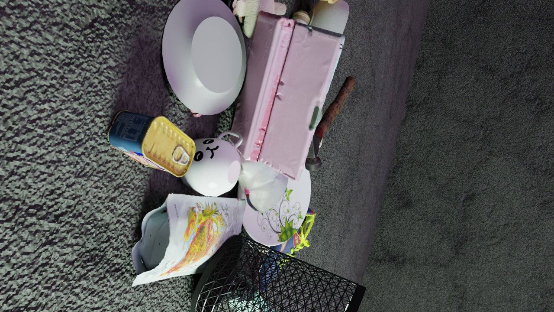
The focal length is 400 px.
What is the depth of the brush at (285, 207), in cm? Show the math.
Edges: (290, 180), (288, 254)
Physical size across the line of sight ≈ 17.5 cm
Size in pixels = √((290 − 288)² + (254 − 180)²) = 74 px
Depth = focal length × physical size ÷ size in pixels = 400 × 17.5 ÷ 74 = 94.6 cm
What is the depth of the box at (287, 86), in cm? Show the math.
Edges: (302, 24), (260, 161)
Physical size across the line of sight ≈ 22.5 cm
Size in pixels = √((302 − 260)² + (161 − 24)²) = 143 px
Depth = focal length × physical size ÷ size in pixels = 400 × 22.5 ÷ 143 = 62.9 cm
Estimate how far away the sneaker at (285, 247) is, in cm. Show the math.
Edges: (310, 209), (260, 290)
Physical size across the line of sight ≈ 23.1 cm
Size in pixels = √((310 − 260)² + (290 − 209)²) = 95 px
Depth = focal length × physical size ÷ size in pixels = 400 × 23.1 ÷ 95 = 97.3 cm
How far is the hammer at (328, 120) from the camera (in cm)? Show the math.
Edges: (347, 76), (308, 171)
Physical size across the line of sight ≈ 22.7 cm
Size in pixels = √((347 − 308)² + (171 − 76)²) = 103 px
Depth = focal length × physical size ÷ size in pixels = 400 × 22.7 ÷ 103 = 88.2 cm
